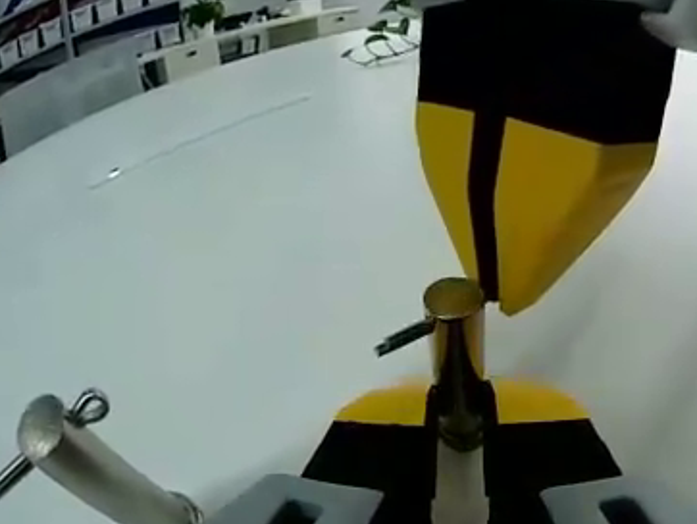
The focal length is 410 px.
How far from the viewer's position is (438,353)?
0.304ft

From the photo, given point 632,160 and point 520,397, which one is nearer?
point 632,160

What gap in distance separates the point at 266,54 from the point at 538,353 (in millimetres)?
1058

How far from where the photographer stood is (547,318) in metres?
0.150

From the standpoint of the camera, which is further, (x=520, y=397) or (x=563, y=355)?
(x=563, y=355)

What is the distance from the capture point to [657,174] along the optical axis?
0.215m

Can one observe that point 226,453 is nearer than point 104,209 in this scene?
Yes

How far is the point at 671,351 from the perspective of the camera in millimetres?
118

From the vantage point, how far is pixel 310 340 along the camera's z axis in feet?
0.556

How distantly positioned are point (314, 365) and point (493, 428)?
0.091 meters

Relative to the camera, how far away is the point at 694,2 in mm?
31

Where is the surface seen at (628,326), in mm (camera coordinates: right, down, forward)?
(110, 30, 134)

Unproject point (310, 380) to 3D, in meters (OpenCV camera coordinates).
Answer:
(-0.016, 0.045, 0.153)

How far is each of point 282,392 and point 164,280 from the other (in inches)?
4.54

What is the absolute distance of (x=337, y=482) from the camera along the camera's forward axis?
0.072 metres

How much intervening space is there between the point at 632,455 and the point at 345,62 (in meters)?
0.717

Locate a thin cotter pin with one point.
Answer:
(403, 338)

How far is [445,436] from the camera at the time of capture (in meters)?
0.116
